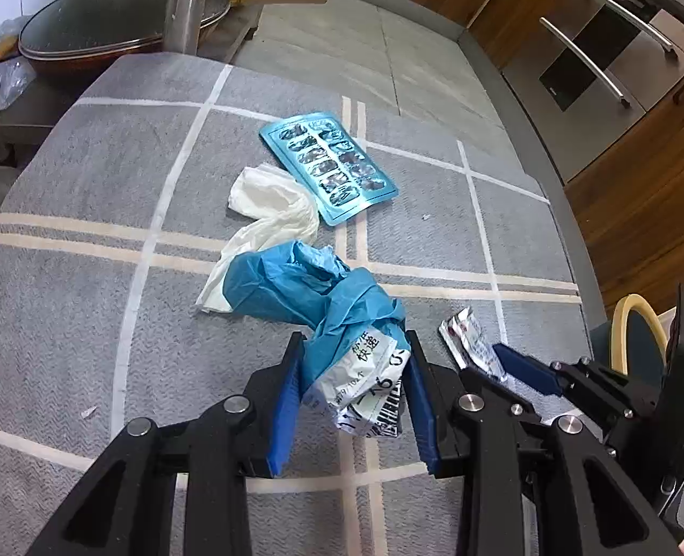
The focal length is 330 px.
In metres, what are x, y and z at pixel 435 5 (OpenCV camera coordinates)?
(0.417, -1.238, 1.079)

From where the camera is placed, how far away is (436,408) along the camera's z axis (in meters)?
0.078

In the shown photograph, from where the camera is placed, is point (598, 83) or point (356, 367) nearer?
point (356, 367)

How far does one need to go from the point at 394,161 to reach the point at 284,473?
240mm

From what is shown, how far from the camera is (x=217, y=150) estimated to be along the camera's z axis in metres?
0.202

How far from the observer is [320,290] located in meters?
0.109

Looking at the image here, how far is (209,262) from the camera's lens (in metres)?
0.171

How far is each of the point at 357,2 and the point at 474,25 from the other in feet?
1.822

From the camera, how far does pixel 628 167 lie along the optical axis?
0.498 meters

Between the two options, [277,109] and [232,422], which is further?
[277,109]

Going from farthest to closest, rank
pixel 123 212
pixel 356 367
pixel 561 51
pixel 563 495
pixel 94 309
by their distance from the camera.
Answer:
pixel 561 51 > pixel 123 212 > pixel 94 309 > pixel 356 367 > pixel 563 495

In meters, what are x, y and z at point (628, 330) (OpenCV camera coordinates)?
(0.407, 0.080, 0.335)

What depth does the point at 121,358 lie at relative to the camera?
0.432 ft

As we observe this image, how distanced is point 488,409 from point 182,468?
7.9 cm

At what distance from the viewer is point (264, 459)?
0.065 metres

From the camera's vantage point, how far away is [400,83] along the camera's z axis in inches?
31.41

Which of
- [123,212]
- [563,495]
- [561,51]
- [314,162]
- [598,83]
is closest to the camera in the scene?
[563,495]

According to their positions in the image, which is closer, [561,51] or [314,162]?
[314,162]

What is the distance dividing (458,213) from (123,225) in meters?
0.250

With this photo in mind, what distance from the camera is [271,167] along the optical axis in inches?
7.69

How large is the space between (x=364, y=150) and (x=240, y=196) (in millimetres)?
120

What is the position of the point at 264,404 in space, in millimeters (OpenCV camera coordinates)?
(-20, 33, 81)

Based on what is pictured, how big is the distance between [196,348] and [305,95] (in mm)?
228
